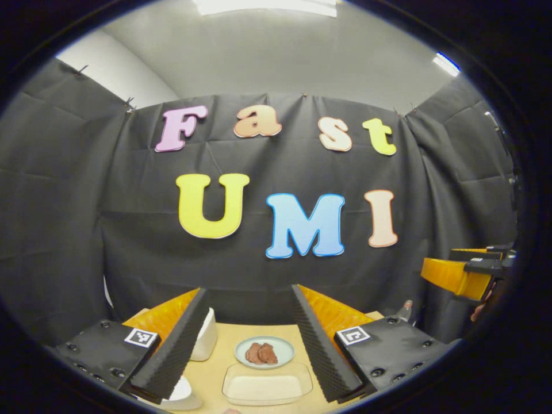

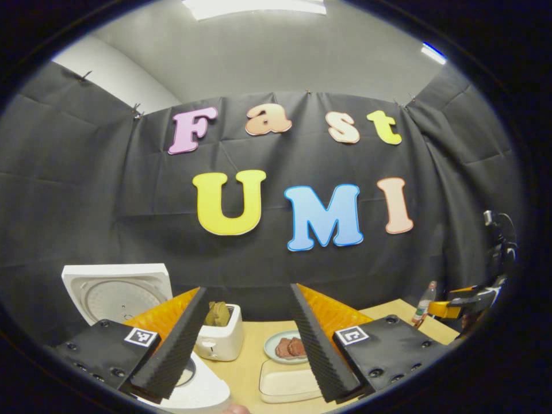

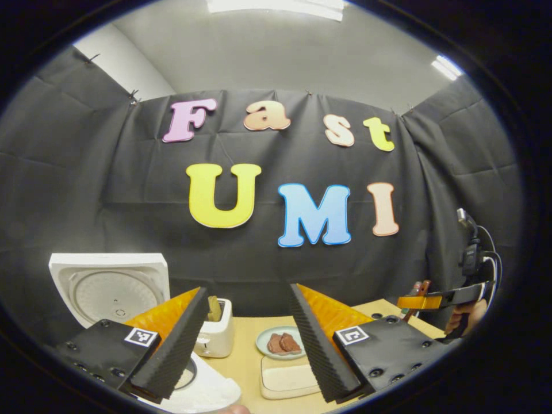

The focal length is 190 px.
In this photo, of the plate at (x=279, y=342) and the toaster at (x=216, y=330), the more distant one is the plate.
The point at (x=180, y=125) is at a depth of 868 mm.
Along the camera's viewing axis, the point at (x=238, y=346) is 489 mm out.
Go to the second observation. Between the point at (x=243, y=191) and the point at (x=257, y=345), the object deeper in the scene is the point at (x=243, y=191).
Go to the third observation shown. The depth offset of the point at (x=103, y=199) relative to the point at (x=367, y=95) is -1298 mm.
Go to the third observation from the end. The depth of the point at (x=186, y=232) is 784 mm.
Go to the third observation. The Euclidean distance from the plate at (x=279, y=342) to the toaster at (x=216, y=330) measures 270 mm.
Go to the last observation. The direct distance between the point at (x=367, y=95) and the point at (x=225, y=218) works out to 2774 mm.
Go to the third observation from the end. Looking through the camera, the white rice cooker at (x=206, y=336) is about 455 mm away.
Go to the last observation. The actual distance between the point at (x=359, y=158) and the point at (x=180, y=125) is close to 1056 mm.
